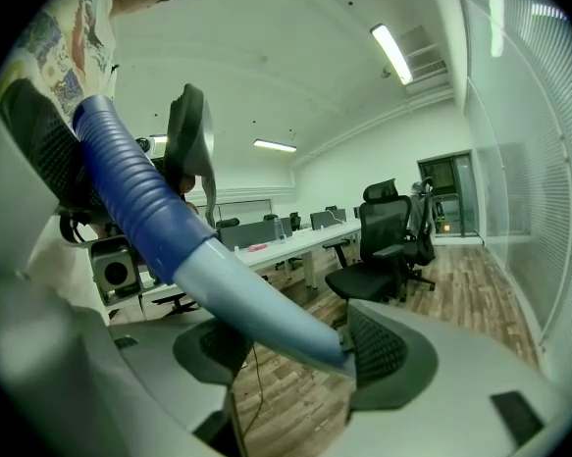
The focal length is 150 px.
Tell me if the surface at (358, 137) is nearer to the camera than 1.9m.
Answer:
no
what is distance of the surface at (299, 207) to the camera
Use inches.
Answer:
around 215in
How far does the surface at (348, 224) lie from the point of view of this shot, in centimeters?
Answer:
around 215cm
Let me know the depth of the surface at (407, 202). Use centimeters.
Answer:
around 88cm
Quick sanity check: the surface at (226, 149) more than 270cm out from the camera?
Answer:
yes
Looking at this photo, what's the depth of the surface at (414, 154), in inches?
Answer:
around 91in
